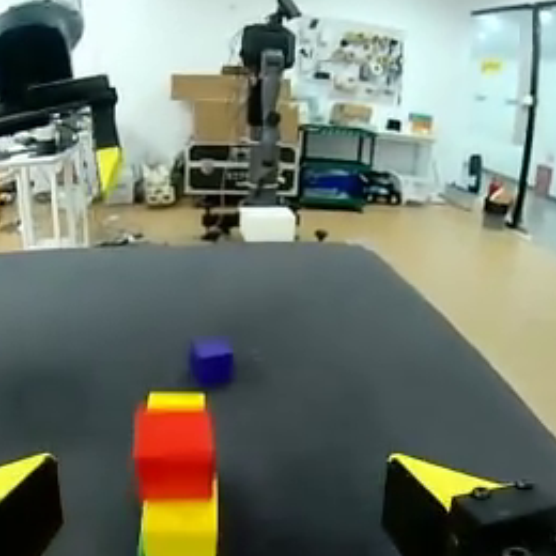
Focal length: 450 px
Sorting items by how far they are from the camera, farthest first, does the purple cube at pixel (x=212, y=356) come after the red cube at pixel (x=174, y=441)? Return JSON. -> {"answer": "no"}
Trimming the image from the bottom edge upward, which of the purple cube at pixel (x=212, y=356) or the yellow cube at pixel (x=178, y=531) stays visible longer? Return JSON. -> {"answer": "the purple cube"}
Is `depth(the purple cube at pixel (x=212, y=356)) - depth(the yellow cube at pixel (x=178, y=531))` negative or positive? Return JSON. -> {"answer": "positive"}
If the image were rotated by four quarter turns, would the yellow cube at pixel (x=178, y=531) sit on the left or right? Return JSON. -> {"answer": "left"}
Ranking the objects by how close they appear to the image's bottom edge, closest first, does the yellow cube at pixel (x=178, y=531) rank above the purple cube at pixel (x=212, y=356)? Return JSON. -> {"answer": "yes"}
